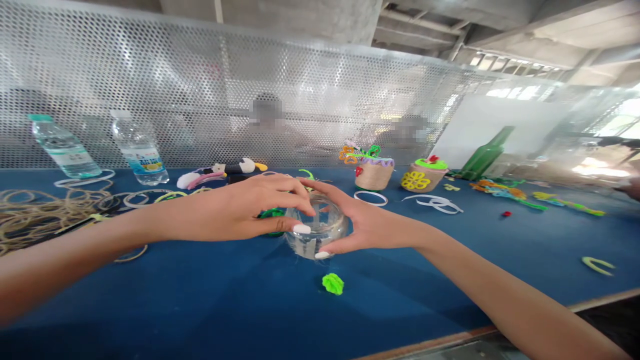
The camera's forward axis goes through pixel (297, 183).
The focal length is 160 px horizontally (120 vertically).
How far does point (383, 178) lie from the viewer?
451 millimetres

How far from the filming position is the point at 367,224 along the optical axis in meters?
0.17

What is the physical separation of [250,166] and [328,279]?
19.17 inches

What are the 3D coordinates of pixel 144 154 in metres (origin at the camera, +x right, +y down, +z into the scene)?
(-0.380, -0.094, 0.394)

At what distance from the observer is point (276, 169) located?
62.4 cm

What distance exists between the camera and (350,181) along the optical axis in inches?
22.20

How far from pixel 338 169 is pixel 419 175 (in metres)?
0.28

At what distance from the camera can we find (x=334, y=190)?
18.4cm

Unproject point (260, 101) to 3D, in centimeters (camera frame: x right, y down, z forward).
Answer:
(-26.2, -76.5, 112.9)

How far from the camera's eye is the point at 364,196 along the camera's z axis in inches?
17.87

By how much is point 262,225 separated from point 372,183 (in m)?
0.41

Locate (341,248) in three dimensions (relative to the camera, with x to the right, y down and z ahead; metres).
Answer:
(0.048, 0.094, 0.170)

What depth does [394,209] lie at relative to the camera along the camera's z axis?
1.315 feet

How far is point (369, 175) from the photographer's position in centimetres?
45.1

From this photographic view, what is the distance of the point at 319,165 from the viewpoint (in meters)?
0.69
